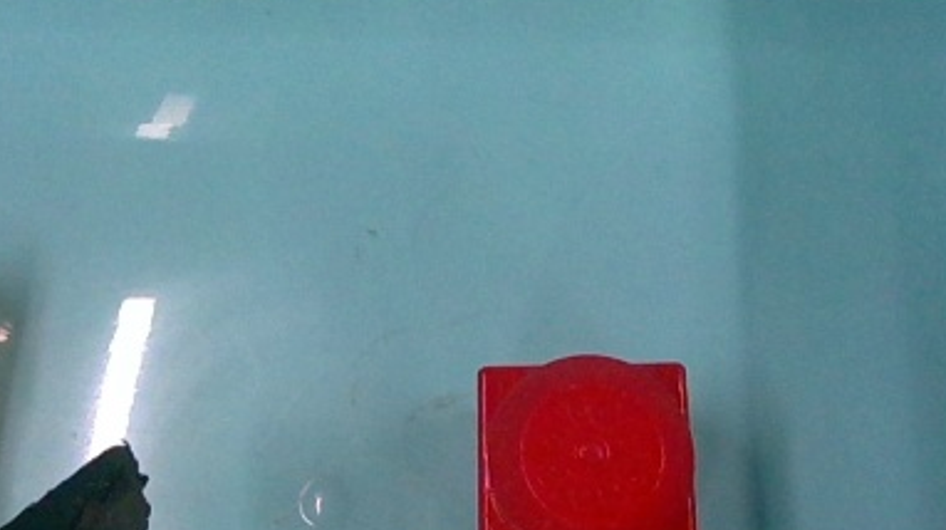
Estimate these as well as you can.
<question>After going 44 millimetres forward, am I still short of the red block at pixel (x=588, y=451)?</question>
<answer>no</answer>
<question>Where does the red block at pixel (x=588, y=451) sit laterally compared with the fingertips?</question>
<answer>7 millimetres to the right</answer>
